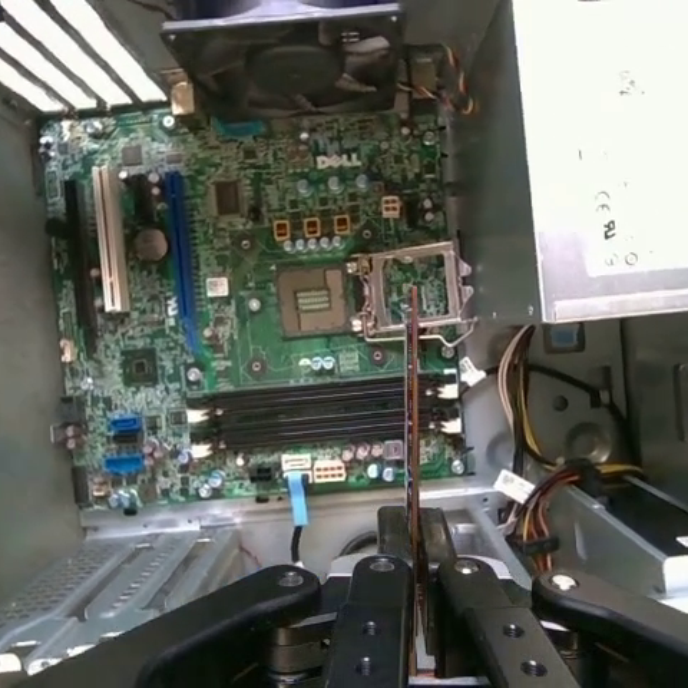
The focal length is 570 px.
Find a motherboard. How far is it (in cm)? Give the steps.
Pixel: (238, 264)
Edges: (58, 313), (468, 296)
Size in the image = sqrt((468 - 58)**2 + (313 - 296)**2) = 410 px
True size ~ 25.0 cm
Depth = focal length * true size / size in the image = 570 * 25.0 / 410 = 34.8 cm
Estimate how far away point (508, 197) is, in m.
0.24
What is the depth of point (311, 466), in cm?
34.9
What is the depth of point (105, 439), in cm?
35.1
